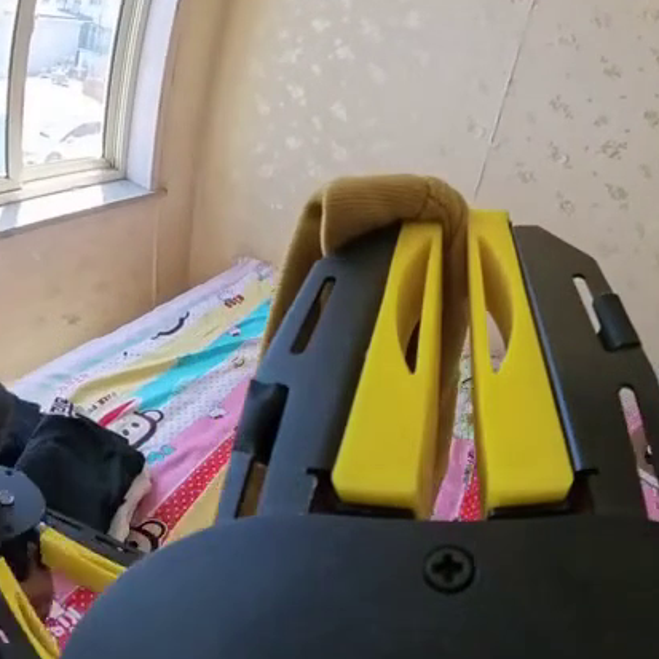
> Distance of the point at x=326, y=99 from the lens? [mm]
approx. 1589 millimetres
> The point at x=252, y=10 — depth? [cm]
approx. 158.5 centimetres
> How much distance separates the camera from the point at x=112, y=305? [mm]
approx. 1883 millimetres
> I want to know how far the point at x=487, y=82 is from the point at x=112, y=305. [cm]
approx. 173.9 centimetres
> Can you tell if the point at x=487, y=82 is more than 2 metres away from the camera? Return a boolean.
false
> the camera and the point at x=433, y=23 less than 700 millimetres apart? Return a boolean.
false
